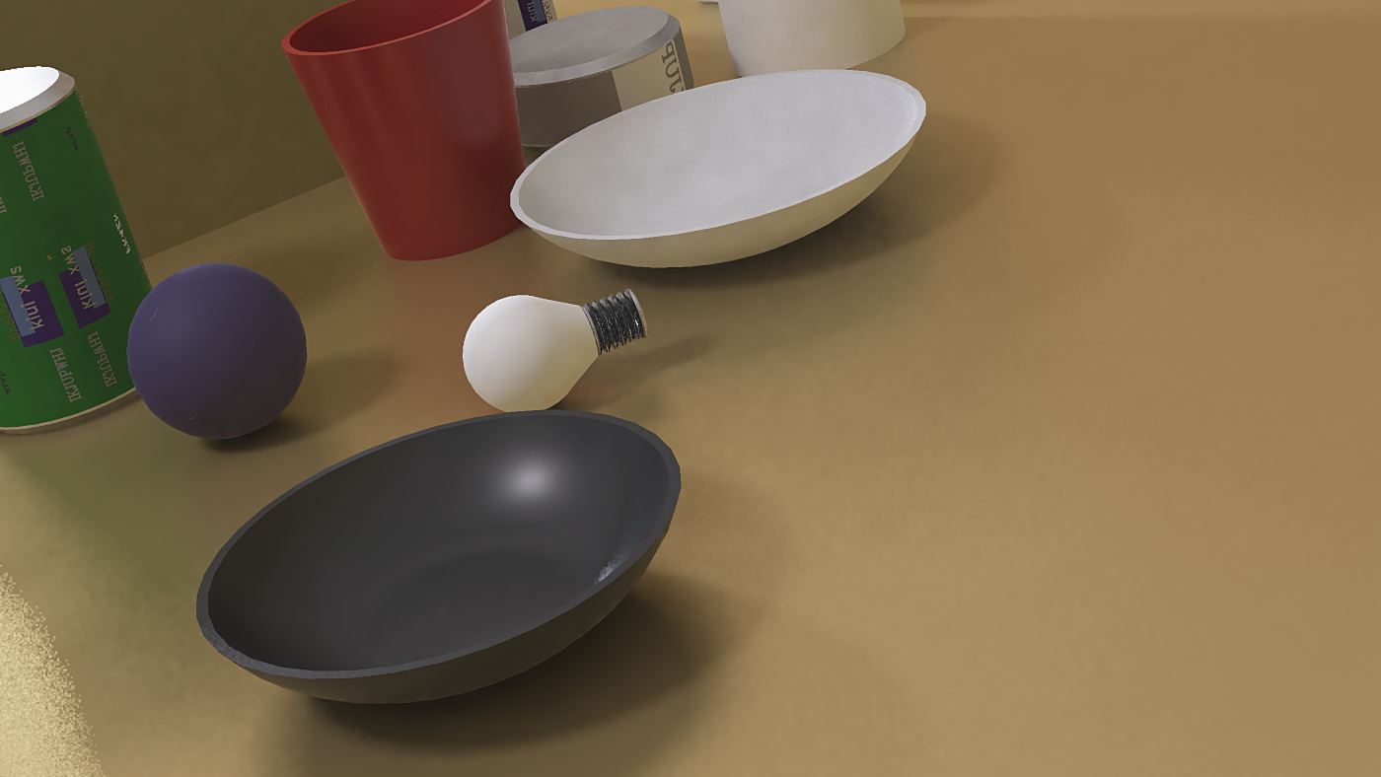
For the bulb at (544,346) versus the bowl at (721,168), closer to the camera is the bulb.
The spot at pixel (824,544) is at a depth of 54.5 cm.
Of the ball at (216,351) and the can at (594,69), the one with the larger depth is the can.
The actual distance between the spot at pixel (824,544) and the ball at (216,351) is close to 22.0 cm.
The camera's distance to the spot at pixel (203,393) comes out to 66.2 cm.
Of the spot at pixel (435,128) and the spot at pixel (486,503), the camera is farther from the spot at pixel (435,128).
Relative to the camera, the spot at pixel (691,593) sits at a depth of 53.9 cm.
